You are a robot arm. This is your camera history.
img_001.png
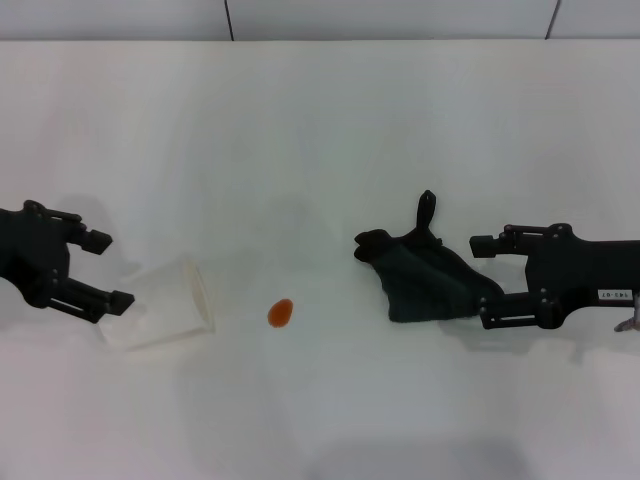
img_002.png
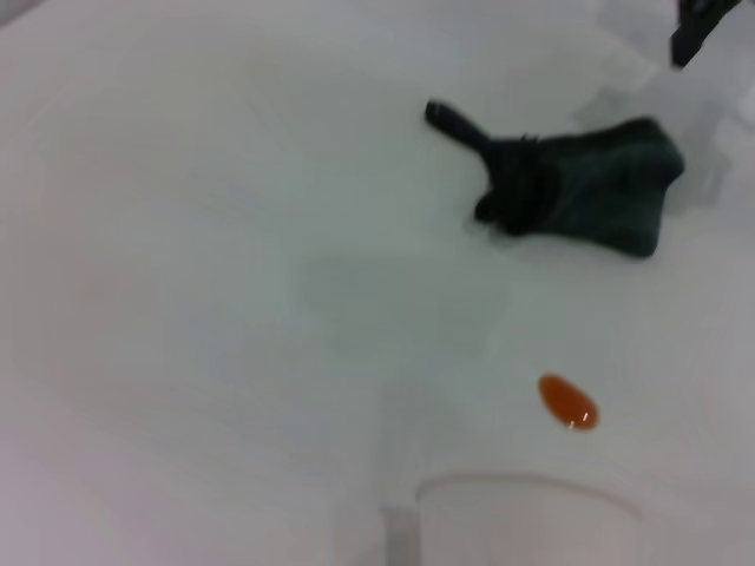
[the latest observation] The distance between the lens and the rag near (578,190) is 371 mm.
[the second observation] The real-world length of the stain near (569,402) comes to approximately 31 mm.
